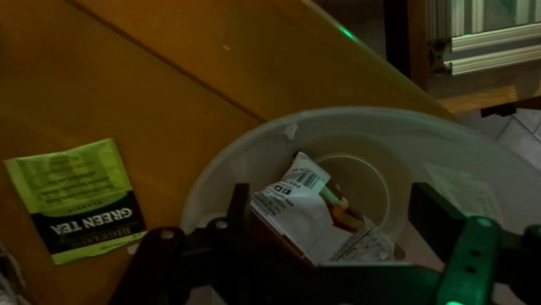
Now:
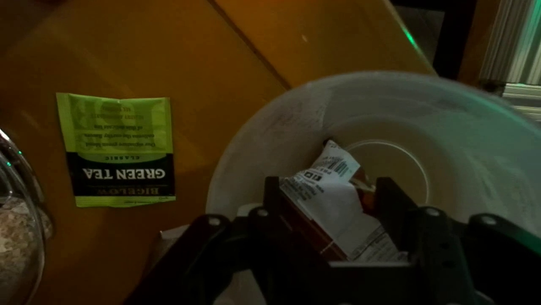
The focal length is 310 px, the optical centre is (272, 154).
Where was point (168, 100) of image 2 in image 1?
[112, 140]
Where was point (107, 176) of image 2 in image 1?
[76, 228]
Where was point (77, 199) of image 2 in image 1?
[53, 257]
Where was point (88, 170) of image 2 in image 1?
[56, 226]
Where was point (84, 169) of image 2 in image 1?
[52, 226]
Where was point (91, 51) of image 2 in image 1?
[27, 113]
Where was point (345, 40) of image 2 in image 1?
[268, 38]
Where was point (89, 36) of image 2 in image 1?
[21, 99]
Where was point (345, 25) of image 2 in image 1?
[264, 25]
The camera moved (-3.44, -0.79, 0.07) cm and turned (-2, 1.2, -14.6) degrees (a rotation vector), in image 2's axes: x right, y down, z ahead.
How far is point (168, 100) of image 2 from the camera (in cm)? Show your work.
Same point in image 1: (112, 140)
Lens distortion: small
Corrected for the turn = (112, 140) rotated by (2, -1.2, 14.6) degrees = (113, 88)
Disparity in x = 113 - 168 = -55 px
Pixels from centre = 113 - 272 = -159 px
Depth = (focal length * move right - pixels from centre * move ahead) / disparity = (310 * (-3.44) - (-159) * 0.07) / (-55) = (-1066.4 - (-11.13)) / (-55) = -1055.27 / (-55) = 19.2 cm
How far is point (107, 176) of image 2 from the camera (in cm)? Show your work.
Same point in image 1: (76, 228)
Lens distortion: small
Corrected for the turn = (76, 228) rotated by (2, -1.2, 14.6) degrees = (57, 165)
Disparity in x = 57 - 107 = -50 px
Pixels from centre = 57 - 272 = -215 px
Depth = (focal length * move right - pixels from centre * move ahead) / disparity = (310 * (-3.44) - (-215) * 0.07) / (-50) = (-1066.4 - (-15.05)) / (-50) = -1051.35 / (-50) = 21.0 cm
